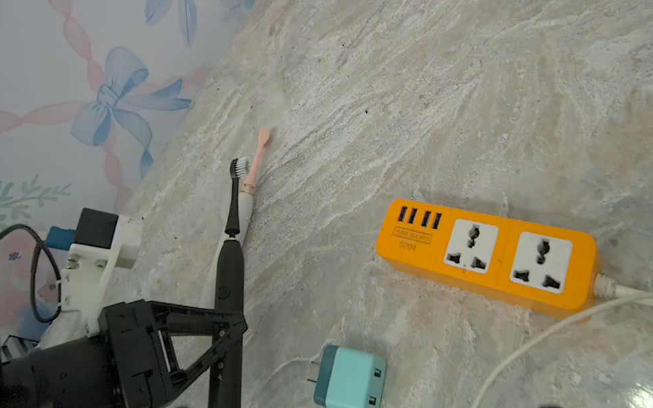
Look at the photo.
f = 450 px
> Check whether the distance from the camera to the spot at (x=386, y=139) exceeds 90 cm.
No
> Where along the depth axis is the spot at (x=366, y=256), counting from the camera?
40.5 cm
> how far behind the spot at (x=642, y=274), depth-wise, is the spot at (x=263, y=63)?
35.6 cm
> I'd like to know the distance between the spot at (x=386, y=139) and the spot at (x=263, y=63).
26.7 cm
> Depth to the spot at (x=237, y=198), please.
50.2 cm
